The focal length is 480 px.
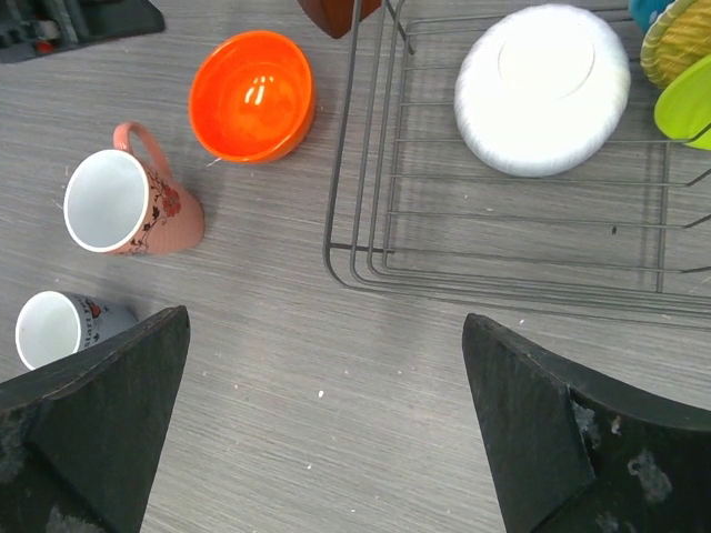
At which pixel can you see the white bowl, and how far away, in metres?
(541,88), 0.299 metres

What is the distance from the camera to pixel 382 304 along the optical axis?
0.404 meters

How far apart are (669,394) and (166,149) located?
18.87 inches

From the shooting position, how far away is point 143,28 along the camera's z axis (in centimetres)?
32.3

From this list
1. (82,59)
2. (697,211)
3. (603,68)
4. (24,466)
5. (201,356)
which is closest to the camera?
(24,466)

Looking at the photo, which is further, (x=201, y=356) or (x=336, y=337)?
(x=201, y=356)

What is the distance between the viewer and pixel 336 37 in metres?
0.437

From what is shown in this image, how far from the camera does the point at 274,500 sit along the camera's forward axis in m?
0.409

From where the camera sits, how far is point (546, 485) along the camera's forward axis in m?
0.095

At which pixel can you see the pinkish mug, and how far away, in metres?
[131, 205], 0.385 metres

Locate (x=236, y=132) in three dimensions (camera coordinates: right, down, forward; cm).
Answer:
(-10.5, -11.7, 41.6)

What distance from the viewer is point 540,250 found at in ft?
1.236

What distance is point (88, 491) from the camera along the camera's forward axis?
89 millimetres

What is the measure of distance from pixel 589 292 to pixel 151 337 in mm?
333

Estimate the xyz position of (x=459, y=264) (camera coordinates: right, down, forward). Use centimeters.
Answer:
(8.3, -0.1, 39.1)

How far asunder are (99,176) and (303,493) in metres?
0.314

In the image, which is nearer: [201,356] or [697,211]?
[697,211]

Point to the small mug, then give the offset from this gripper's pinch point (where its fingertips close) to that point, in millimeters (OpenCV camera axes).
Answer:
(59, 324), offset (-239, 32, 241)

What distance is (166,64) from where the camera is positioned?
486 millimetres

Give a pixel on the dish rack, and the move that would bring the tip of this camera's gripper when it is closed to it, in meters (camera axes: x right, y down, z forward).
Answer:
(523,212), offset (0.142, -0.060, 0.233)
